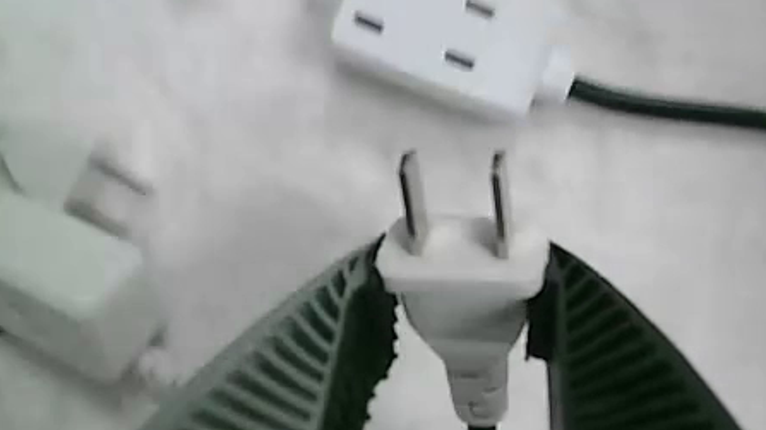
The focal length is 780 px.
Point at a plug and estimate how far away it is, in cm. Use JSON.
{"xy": [463, 273], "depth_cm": 11.5}
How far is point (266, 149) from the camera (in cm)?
19.0
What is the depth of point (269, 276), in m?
0.190
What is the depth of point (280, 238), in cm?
18.9
